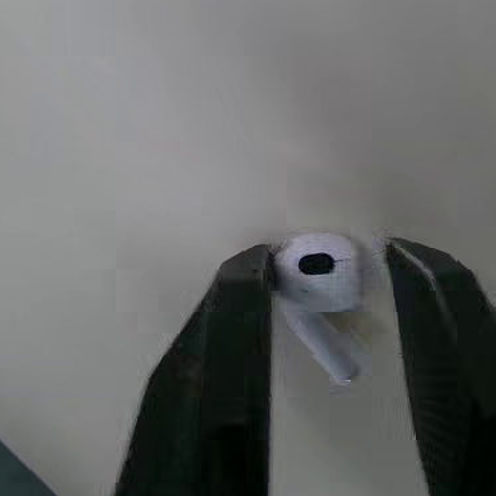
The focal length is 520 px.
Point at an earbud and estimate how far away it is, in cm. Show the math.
Position in the image: (316, 272)
Opposite edges: (280, 308), (354, 308)
Apparent size = 354 - 280 = 74 px
Actual size ~ 1.5 cm
Distance = focal length * actual size / apparent size = 520 * 1.5 / 74 = 10.5 cm
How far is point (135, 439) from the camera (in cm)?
6.2
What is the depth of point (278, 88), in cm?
9.8
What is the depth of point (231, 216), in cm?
10.8
